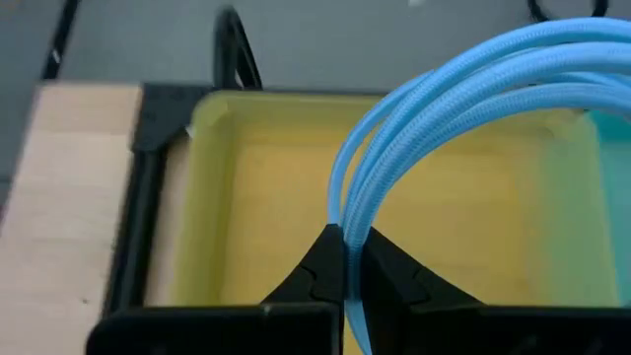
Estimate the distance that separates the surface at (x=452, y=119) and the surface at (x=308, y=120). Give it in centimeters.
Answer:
They're about 17.5 cm apart.
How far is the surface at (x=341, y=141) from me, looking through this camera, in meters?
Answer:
It's about 0.261 m away.
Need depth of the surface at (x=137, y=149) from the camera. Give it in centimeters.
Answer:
I'd say 23.9 cm.
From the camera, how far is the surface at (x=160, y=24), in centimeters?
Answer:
About 117.3 cm.
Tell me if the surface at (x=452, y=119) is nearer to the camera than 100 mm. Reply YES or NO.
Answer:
YES.
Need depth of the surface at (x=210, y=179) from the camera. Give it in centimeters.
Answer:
23.1 cm or so.
